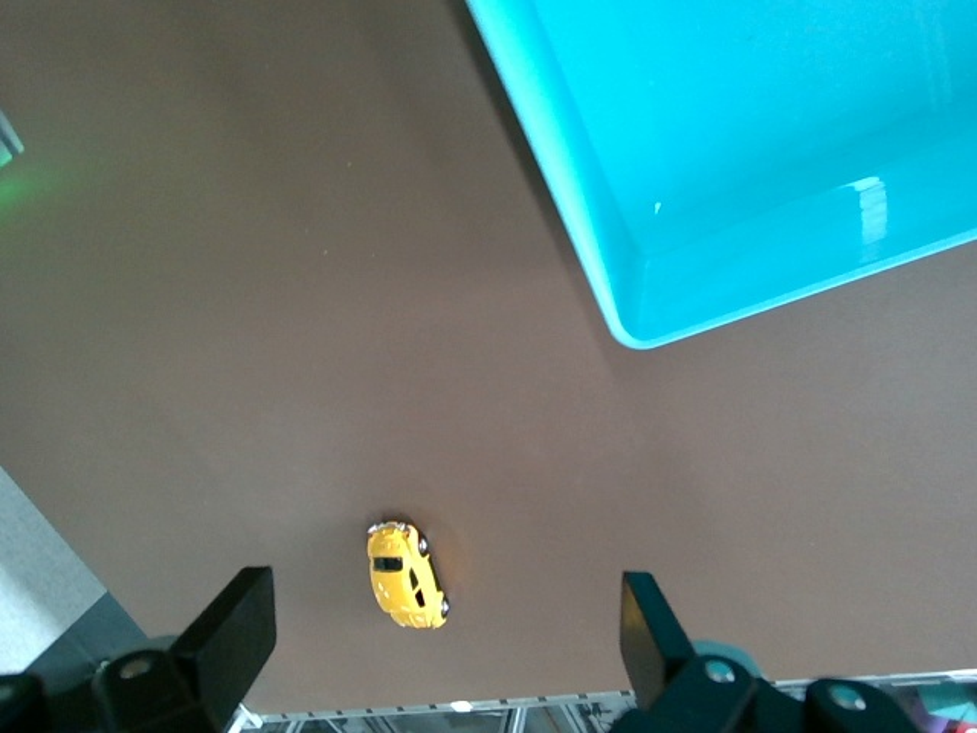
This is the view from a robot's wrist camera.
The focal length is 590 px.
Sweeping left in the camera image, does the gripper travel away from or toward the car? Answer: toward
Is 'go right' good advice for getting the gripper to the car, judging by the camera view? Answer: no
